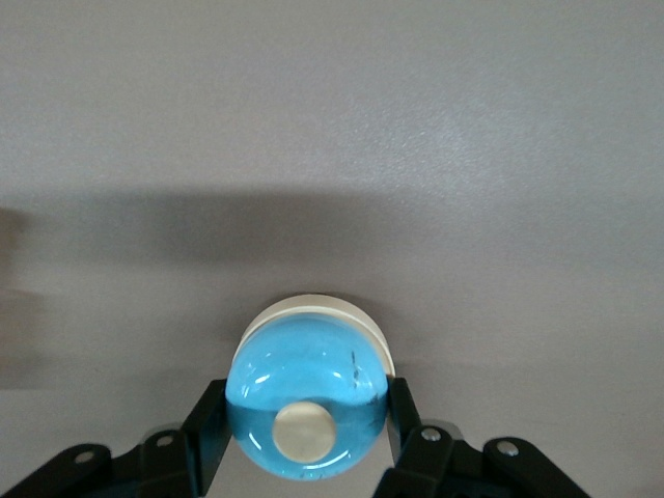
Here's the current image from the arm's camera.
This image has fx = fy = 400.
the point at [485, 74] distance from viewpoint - 153 mm.
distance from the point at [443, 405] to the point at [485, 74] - 137 mm.
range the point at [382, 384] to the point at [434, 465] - 41 mm.
